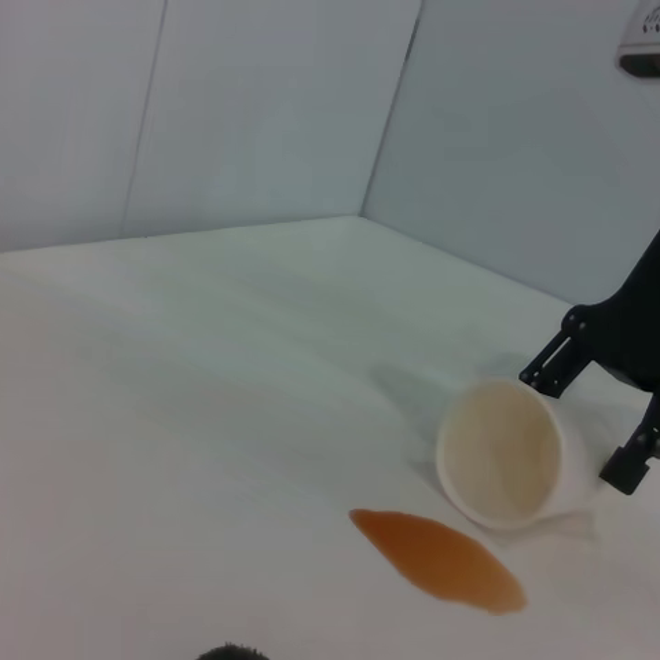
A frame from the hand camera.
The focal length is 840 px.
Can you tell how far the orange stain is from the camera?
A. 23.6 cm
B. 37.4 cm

B. 37.4 cm

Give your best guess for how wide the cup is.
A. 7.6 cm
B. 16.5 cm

A. 7.6 cm

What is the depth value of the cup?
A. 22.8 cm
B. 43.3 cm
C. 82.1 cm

B. 43.3 cm

